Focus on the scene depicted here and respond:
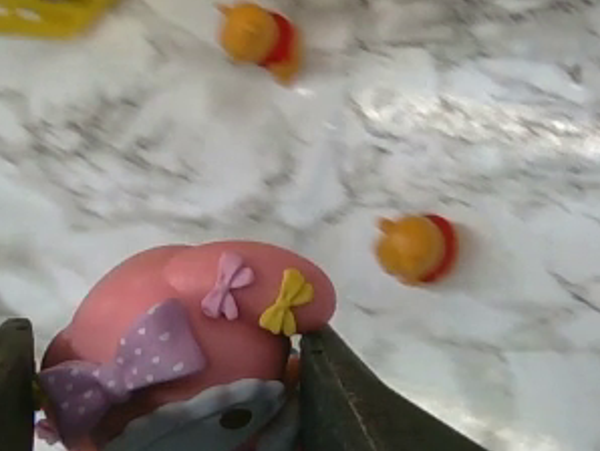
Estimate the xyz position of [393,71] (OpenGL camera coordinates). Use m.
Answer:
(0.041, 0.068, -0.360)

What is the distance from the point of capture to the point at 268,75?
0.39 metres

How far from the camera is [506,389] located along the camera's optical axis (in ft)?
1.09

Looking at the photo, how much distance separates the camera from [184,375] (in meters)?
0.12

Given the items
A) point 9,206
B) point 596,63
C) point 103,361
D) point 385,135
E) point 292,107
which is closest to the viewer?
point 103,361

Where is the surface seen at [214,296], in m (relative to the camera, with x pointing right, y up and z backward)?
(-0.014, -0.011, -0.123)

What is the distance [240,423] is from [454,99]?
0.797ft

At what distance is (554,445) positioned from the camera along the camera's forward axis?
1.058ft

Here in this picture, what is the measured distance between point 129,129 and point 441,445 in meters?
0.37

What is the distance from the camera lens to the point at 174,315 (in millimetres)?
121

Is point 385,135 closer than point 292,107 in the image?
Yes

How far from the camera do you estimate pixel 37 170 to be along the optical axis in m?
0.47

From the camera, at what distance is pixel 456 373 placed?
0.34m

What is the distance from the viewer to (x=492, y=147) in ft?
1.11

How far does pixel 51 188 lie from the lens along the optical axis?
46.2 cm

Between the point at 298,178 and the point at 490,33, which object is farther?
the point at 298,178

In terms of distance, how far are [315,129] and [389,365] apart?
0.11m

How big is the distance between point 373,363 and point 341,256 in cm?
5.0

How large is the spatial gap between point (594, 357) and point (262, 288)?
22.6 centimetres

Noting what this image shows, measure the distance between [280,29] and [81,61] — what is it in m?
0.15

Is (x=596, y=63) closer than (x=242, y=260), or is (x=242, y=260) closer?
(x=242, y=260)

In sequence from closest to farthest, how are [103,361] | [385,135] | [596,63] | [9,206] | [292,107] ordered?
[103,361]
[596,63]
[385,135]
[292,107]
[9,206]

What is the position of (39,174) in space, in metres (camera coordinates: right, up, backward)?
(-0.159, 0.031, -0.467)
